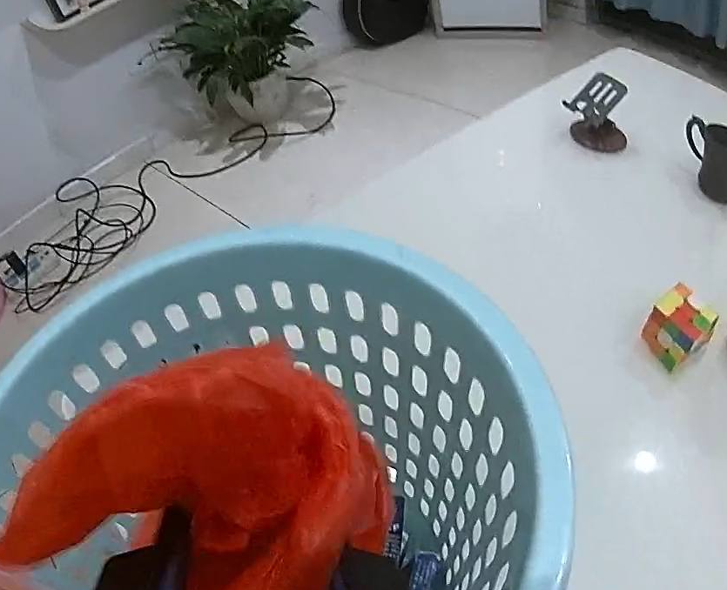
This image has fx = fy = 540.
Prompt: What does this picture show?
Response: It shows a gripper holding a soft-looking red-orange item at a light blue basket beside a white table with a few small objects on it.

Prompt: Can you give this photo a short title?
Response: Red cloth-like item over a blue basket

Prompt: How far away from the viewer does the blue basket at (518, 429) sit in cm? Leave out the unit.
Response: 18.5

Prompt: What's the depth of the point at (257, 464) in this frame in cm? Leave out the unit.
Response: 8.9

Prompt: camera to the point at (229, 481) longer than camera to the point at (494, 405)? Yes or no?
Response: no

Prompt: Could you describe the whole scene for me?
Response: A light blue plastic basket with rows of holes fills much of the view, with a crumpled red-orange item held by dark gripper fingers over it. Next to it is a glossy white table with a colorful puzzle cube, a dark mug and a small stand with a round brown base. On the pale floor behind are a potted green plant and a tangled black cable.

Prompt: Need to know if the point at (442, 520) is further from the camera than the point at (475, 270). Yes or no?
Response: no

